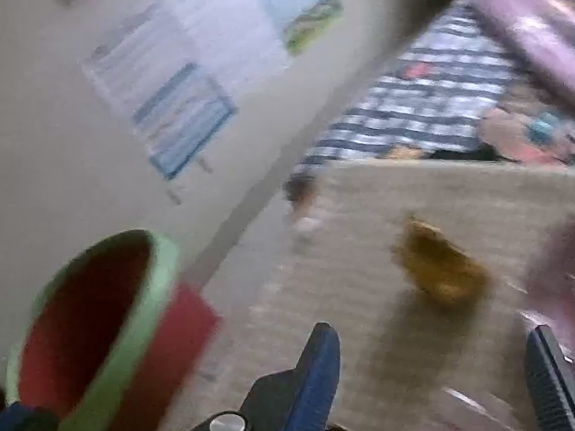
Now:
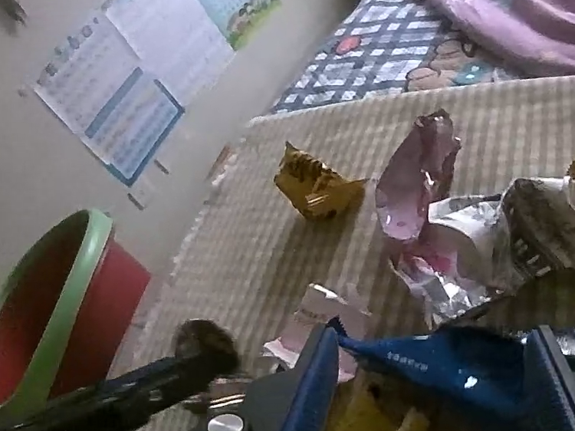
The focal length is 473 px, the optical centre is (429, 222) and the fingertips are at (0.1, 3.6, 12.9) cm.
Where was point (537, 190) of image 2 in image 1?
out of view
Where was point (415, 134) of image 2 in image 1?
[568, 233]
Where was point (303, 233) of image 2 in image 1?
[417, 312]
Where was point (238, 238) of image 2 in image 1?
[335, 302]
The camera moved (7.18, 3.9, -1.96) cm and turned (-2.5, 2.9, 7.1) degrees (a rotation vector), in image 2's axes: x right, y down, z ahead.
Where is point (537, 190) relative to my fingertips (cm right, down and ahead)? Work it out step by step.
Same point in image 1: out of view, so can't triangulate
Depth by eye ≈ 21.4 cm
Right of the camera = (x − centre x) × depth ÷ focal length = (537 − 429) × 21.4 ÷ 473 = 4.9 cm
Down from the camera = (y − centre y) × depth ÷ focal length = (190 − 222) × 21.4 ÷ 473 = -1.4 cm
Offset = (right, down, depth) − fingertips = (4.9, -1.4, 21.4) − (0.1, 3.6, 12.9) = (4.8, -5.0, 8.5) cm
Would the fingertips close on that exact spot? no
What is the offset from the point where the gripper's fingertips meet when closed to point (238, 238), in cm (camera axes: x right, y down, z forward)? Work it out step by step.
Same point in image 1: (335, 302)
Lens distortion: too large to triangulate
Depth by eye ≈ 34.7 cm
Right of the camera ≈ -14.8 cm
Down from the camera ≈ 1.3 cm
Offset = (right, down, depth) − fingertips = (-14.8, 1.3, 34.7) − (0.1, 3.6, 12.9) = (-14.9, -2.3, 21.8) cm
Would the fingertips close on that exact spot? no
